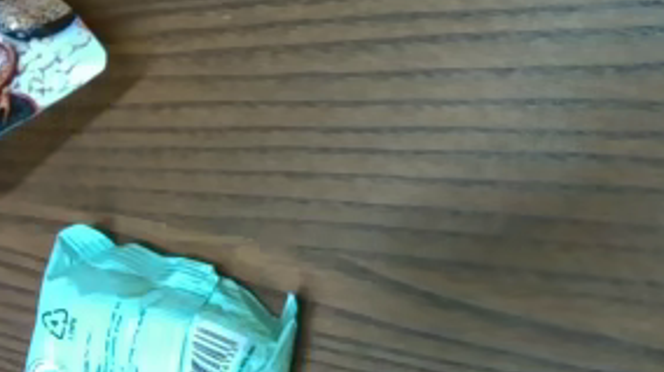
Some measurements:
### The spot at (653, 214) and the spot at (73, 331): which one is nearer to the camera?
The spot at (653, 214).

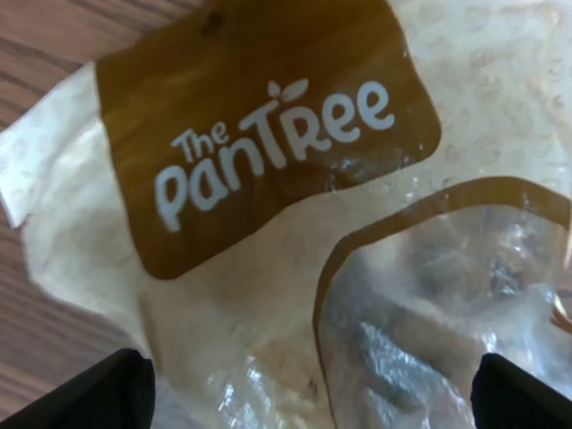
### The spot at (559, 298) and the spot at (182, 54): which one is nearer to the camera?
The spot at (182, 54).

